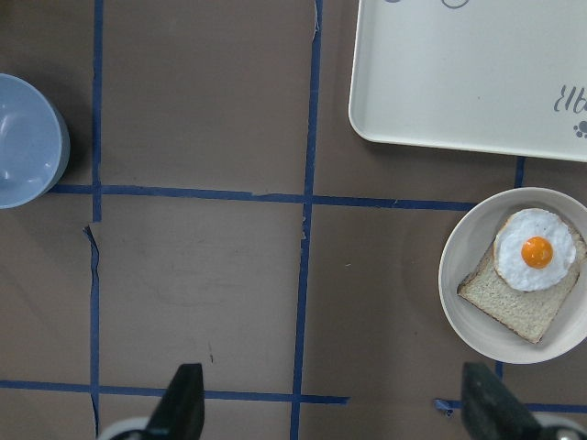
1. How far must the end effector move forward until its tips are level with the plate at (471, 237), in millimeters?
approx. 331 mm
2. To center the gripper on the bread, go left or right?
right
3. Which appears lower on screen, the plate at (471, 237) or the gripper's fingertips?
the gripper's fingertips
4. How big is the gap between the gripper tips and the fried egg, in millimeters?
approx. 391 mm
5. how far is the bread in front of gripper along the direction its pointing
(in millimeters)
approx. 315 mm
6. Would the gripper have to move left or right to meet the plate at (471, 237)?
right
